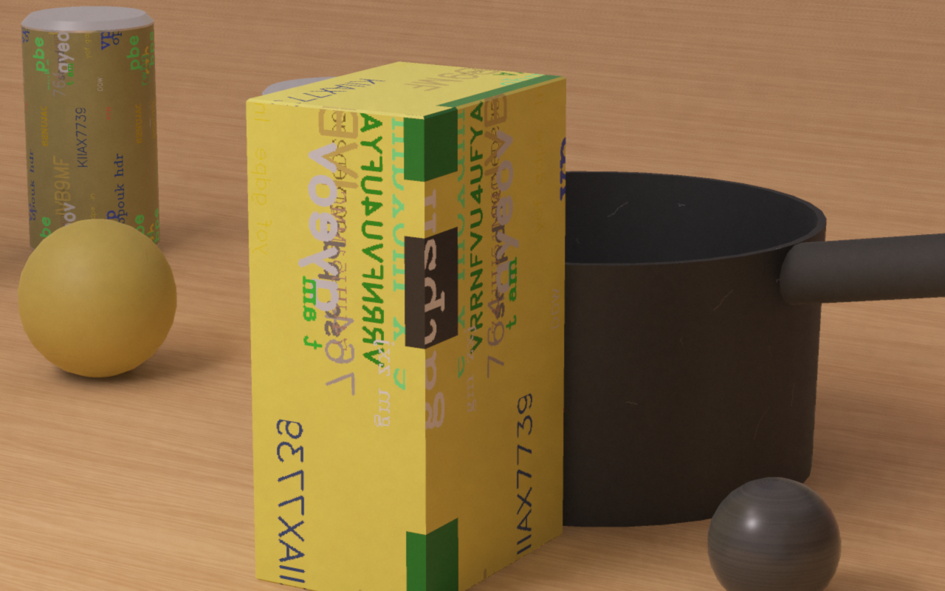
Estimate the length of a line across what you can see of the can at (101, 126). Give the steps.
Actual span ≈ 6.5 cm
Opposite edges: (25, 129), (156, 124)
Apparent span = √((156 - 25)² + (129 - 124)²) = 131 px
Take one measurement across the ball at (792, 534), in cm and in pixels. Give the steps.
Actual span ≈ 4.1 cm
Opposite edges: (708, 534), (839, 534)
Apparent span = 839 - 708 = 131 px
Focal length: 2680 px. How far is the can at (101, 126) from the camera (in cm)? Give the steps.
Depth = focal length × actual span / apparent span = 2680 × 6.5 / 131 = 133.0 cm
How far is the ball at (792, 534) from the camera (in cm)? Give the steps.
Depth = focal length × actual span / apparent span = 2680 × 4.1 / 131 = 83.9 cm
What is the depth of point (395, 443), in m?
0.848
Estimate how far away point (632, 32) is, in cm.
215.1
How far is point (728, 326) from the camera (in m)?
0.934
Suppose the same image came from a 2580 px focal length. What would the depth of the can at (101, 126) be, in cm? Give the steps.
Depth = focal length × actual span / apparent span = 2580 × 6.5 / 131 = 128.0 cm
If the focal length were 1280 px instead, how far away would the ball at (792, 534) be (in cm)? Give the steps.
Depth = focal length × actual span / apparent span = 1280 × 4.1 / 131 = 40.1 cm
